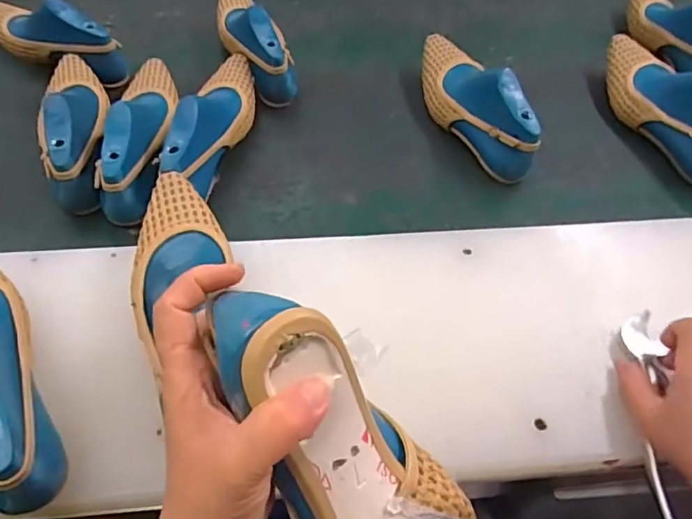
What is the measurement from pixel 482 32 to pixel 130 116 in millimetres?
575

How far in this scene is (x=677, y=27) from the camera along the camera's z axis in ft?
2.48

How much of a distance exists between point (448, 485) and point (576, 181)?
472 mm

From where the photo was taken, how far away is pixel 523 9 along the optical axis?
2.983ft

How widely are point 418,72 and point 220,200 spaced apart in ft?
1.15

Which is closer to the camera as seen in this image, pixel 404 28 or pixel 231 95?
pixel 231 95

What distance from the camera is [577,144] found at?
695mm

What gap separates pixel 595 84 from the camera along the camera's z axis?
0.76 m

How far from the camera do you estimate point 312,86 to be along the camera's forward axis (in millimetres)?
752

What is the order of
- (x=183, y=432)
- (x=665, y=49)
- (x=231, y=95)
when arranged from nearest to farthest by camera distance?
1. (x=183, y=432)
2. (x=231, y=95)
3. (x=665, y=49)

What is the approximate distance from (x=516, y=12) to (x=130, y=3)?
2.059ft

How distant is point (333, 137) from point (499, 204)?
0.23 m

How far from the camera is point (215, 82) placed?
27.03 inches

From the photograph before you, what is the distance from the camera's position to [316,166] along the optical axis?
0.67m

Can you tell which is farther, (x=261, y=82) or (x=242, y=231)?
(x=261, y=82)

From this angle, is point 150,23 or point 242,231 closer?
point 242,231

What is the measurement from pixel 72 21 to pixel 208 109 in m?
0.25

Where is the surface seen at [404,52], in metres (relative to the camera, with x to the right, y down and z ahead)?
(0.085, -0.302, 0.793)

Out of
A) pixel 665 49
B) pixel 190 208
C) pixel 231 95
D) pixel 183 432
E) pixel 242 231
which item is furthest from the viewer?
pixel 665 49

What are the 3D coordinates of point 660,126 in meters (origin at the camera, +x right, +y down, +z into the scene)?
(0.388, -0.164, 0.670)

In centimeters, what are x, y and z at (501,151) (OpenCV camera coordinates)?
(18.1, -12.5, 63.1)

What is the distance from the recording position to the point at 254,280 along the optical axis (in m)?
0.51

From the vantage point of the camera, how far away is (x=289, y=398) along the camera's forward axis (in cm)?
22.8
